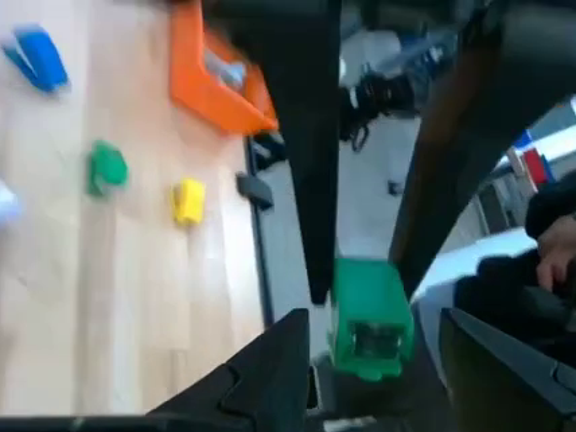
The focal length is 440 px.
Query: For my lab report, what is the width of the green block at (372, 337)? Measure in cm. Just the number.
Result: 1.8
Query: Distance of the green block at (372, 337) from the lens? Measure in cm. Just the number.
Result: 9.8
